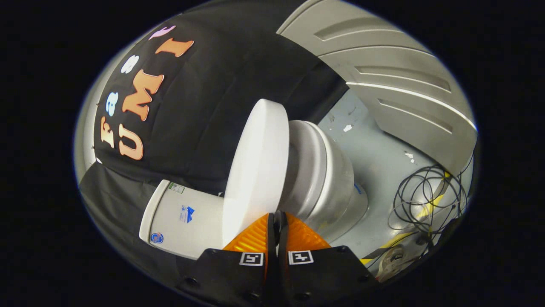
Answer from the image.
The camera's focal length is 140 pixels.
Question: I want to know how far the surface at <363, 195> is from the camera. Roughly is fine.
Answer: 0.42 m

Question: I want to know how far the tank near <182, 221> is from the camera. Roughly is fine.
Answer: 0.36 m

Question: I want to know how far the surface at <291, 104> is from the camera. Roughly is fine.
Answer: 0.96 m

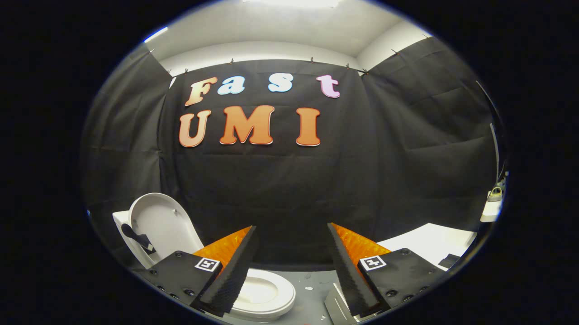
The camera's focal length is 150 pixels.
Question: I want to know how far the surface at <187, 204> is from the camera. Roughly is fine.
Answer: 1.04 m

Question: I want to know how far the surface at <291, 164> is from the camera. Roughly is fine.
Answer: 1.08 m

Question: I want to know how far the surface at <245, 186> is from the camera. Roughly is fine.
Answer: 1.05 m

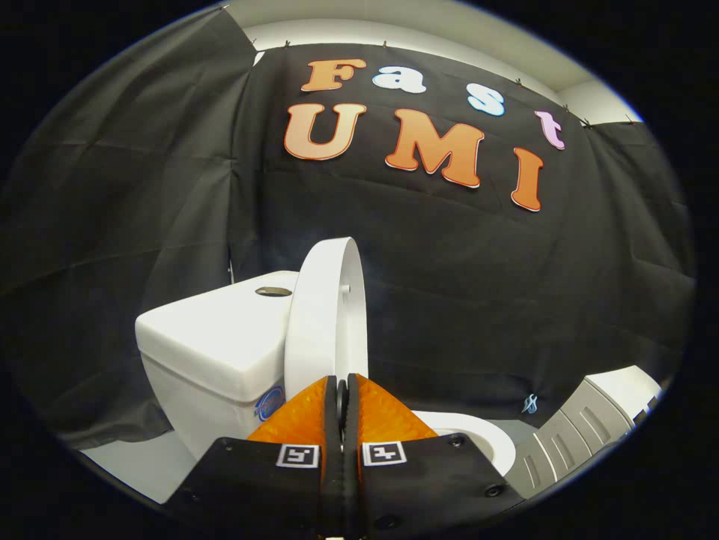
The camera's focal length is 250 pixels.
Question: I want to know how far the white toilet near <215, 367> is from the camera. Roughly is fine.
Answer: 0.14 m

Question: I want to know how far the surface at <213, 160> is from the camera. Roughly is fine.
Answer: 0.86 m

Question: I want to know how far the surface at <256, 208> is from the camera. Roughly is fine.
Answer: 1.09 m

